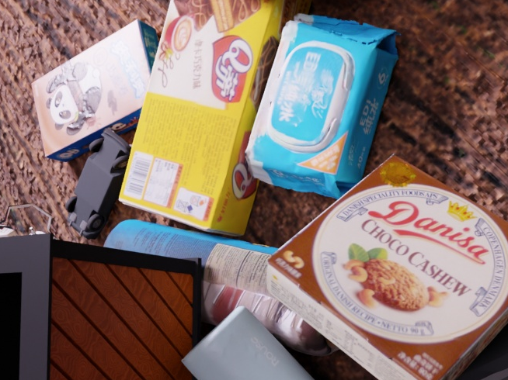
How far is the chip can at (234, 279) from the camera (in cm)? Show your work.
Edge pixels: (105, 242), (336, 348)
True size parallel to the image plane ≈ 22.0 cm
Apparent size = √((336 − 105)² + (348 − 242)²) = 254 px
Focal length ≈ 710 px
Distance = focal length × true size / apparent size = 710 × 22.0 / 254 = 61.5 cm
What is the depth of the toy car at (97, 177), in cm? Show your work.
Edge pixels: (119, 135), (78, 233)
True size parallel to the image plane ≈ 10.7 cm
Apparent size = √((119 − 78)² + (233 − 135)²) = 106 px
Distance = focal length × true size / apparent size = 710 × 10.7 / 106 = 71.7 cm
